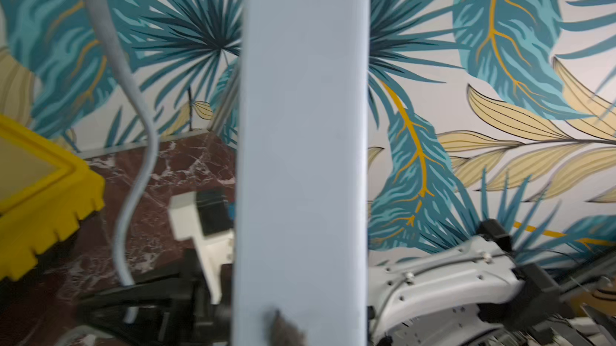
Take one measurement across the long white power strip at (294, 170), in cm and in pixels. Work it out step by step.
Physical size ≈ 2.6 cm
Edge pixels: (237, 170), (366, 171)
Apparent size = √((366 - 237)² + (171 - 170)²) = 129 px
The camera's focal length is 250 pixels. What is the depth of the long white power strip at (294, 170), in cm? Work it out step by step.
Distance = focal length × physical size / apparent size = 250 × 2.6 / 129 = 5.0 cm
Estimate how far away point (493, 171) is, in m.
0.627
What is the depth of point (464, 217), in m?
0.681
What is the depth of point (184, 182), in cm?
65.7
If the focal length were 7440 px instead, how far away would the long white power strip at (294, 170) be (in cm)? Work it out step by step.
Distance = focal length × physical size / apparent size = 7440 × 2.6 / 129 = 150.0 cm
